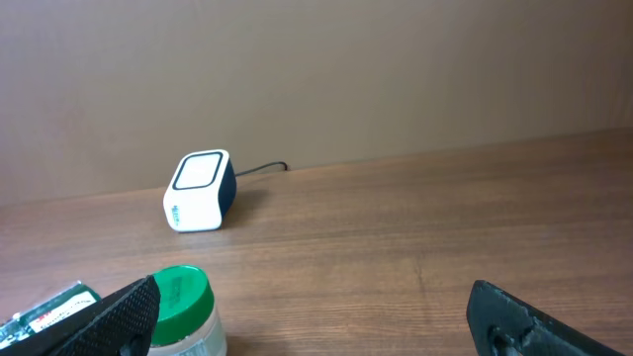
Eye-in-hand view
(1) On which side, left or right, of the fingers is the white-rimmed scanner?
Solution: left
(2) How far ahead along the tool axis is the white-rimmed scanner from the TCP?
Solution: 34.5 centimetres
